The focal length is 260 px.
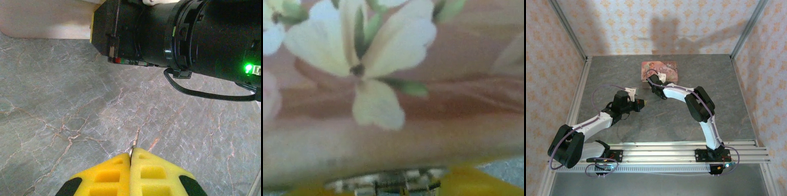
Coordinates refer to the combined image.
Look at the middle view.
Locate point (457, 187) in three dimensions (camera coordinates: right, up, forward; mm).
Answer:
(17, -24, 71)

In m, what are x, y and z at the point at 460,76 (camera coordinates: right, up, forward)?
(0.018, 0.006, 0.068)

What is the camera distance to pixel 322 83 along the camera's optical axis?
0.068 m

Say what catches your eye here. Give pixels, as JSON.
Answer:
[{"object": "tiny padlock", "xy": [384, 183]}]

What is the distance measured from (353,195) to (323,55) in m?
0.038

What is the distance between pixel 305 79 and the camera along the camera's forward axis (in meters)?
0.069

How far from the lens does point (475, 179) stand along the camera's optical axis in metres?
0.073

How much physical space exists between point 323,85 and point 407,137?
2.5 cm

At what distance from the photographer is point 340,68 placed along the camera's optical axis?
0.223 feet

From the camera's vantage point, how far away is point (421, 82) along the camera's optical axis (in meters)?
0.067

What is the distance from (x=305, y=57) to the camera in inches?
2.68

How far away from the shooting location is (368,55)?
6.7 cm

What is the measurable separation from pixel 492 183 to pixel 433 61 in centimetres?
3.7

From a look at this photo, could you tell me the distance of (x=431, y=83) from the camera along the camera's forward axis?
2.63 inches
